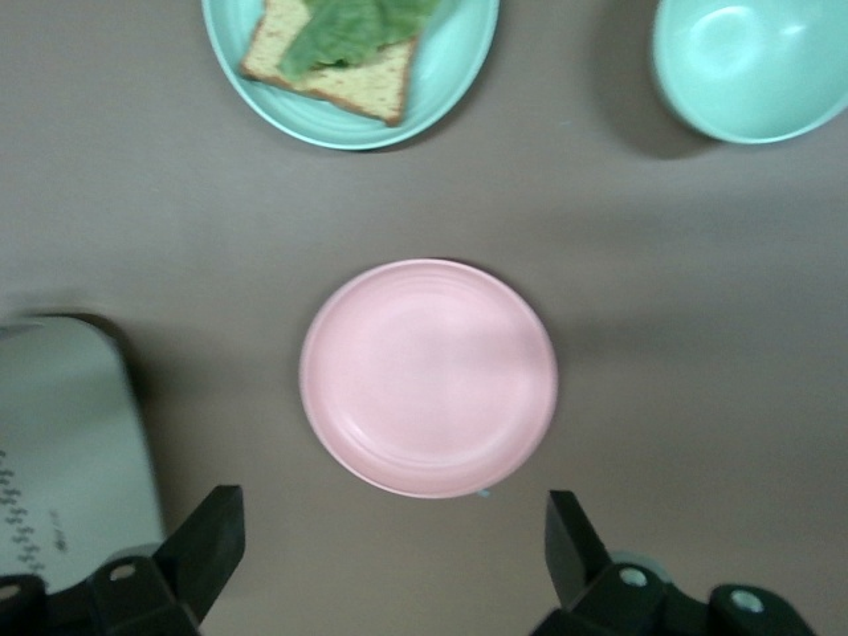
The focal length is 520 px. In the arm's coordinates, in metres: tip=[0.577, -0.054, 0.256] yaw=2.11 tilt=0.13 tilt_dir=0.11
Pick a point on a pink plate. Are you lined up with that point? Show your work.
Pink plate: at (428, 363)
Where the gripper would land: (432, 336)
Offset right in the image ≈ -0.002 m
Offset up in the image ≈ -0.023 m
Image right, in the arm's axes = (cos(yaw), sin(yaw)) = (cos(2.11), sin(2.11)) = (-0.513, 0.858)
Image up, in the arm's axes = (-sin(yaw), cos(yaw)) = (-0.858, -0.513)
Move = offset right × image right + offset up × image up = -0.002 × (-0.513, 0.858) + (-0.023) × (-0.858, -0.513) = (0.021, 0.010) m
New position = tip + move = (0.577, -0.054) + (0.021, 0.010) = (0.598, -0.044) m
Distance to move = √(0.021² + 0.010²) = 0.023 m
Lined up (within 0.02 m)? 0.023 ≥ 0.02, so no
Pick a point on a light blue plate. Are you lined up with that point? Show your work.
Light blue plate: at (455, 45)
Where the gripper would land: (432, 336)
Offset right in the image ≈ 0.021 m
Offset up in the image ≈ 0.212 m
Image right, in the arm's axes = (cos(yaw), sin(yaw)) = (cos(2.11), sin(2.11)) = (-0.513, 0.858)
Image up, in the arm's axes = (-sin(yaw), cos(yaw)) = (-0.858, -0.513)
Move = offset right × image right + offset up × image up = 0.021 × (-0.513, 0.858) + 0.212 × (-0.858, -0.513) = (-0.193, -0.091) m
New position = tip + move = (0.577, -0.054) + (-0.193, -0.091) = (0.384, -0.145) m
Distance to move = √((-0.193)² + (-0.091)²) = 0.213 m
Lined up (within 0.02 m)? 0.213 ≥ 0.02, so no
